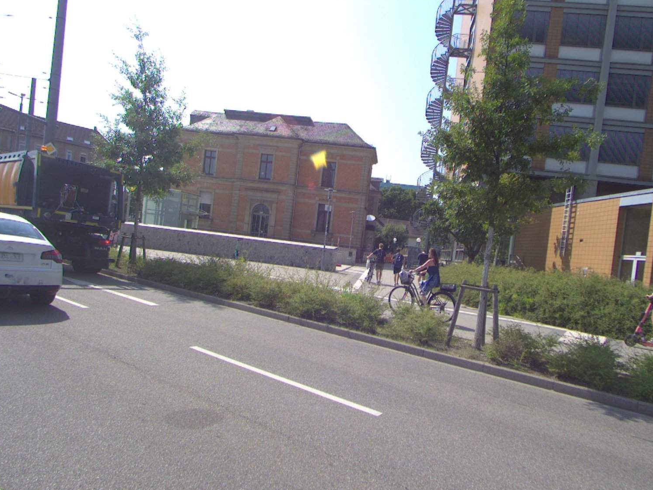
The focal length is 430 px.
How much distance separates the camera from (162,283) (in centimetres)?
1210

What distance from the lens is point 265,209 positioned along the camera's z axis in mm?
49105

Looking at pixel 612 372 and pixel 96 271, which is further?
pixel 96 271

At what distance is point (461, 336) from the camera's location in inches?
350

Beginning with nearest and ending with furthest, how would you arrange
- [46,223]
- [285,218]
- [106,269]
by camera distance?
[46,223] → [106,269] → [285,218]

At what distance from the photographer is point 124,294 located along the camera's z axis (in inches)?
388

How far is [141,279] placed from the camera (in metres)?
12.5

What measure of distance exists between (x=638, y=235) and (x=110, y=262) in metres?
21.3

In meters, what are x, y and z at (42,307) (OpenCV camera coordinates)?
(-4.77, 1.02, 7.40)

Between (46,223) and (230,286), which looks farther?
(46,223)

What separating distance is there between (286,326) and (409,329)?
2373 millimetres

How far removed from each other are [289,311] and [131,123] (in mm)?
8871

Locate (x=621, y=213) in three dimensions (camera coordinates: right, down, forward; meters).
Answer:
(13.34, -1.39, 19.11)

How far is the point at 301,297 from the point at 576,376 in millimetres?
5244

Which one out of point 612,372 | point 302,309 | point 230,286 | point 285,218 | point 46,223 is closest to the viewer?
point 612,372

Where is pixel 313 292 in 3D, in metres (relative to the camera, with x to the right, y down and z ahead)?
(-0.28, 1.01, 9.58)

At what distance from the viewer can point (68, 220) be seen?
11563 mm

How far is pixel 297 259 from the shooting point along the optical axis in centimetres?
2398

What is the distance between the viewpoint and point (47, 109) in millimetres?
19563

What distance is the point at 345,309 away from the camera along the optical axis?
342 inches

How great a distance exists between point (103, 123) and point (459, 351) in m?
13.0

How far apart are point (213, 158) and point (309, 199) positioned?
10.8m

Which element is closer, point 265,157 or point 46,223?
point 46,223
